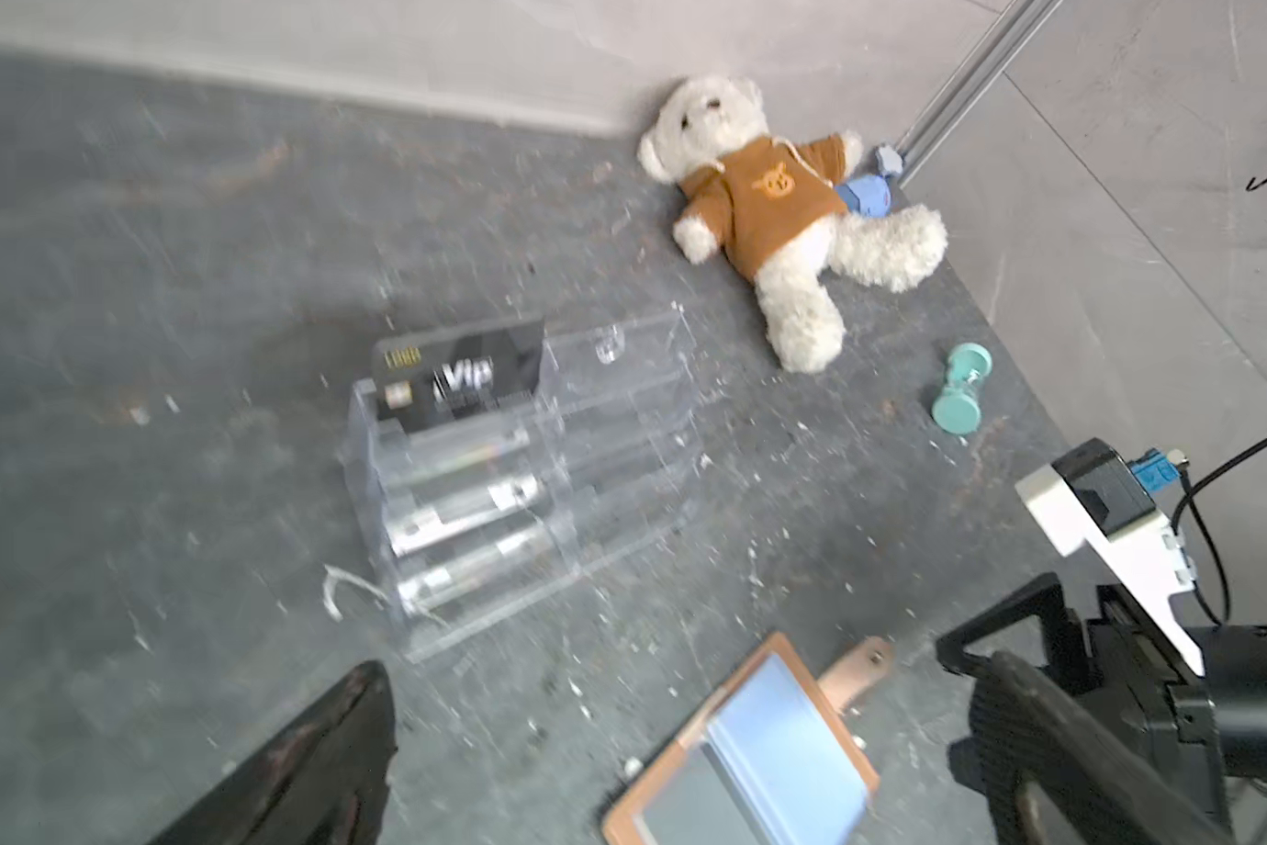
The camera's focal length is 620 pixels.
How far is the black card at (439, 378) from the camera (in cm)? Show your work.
Physical span: about 8.3 cm
Edges: (376, 388), (539, 365)
Span in the image = sqrt((539 - 376)^2 + (388 - 365)^2) = 165 px
Depth = focal length * physical span / span in the image = 620 * 8.3 / 165 = 31.2 cm
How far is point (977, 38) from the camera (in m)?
0.802
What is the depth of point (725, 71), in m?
0.688
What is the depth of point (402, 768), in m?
0.299
